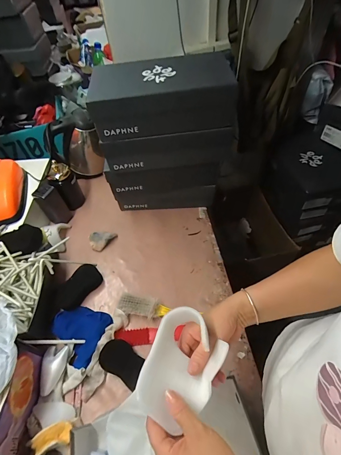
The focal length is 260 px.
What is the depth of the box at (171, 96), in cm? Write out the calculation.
Endpoints: (86, 105), (237, 86)
Actual span ≈ 33.4 cm
Span in pixels = sqrt((237 - 86)^2 + (105 - 86)^2) = 152 px
Depth = focal length * actual span / span in pixels = 260 * 33.4 / 152 = 57.1 cm
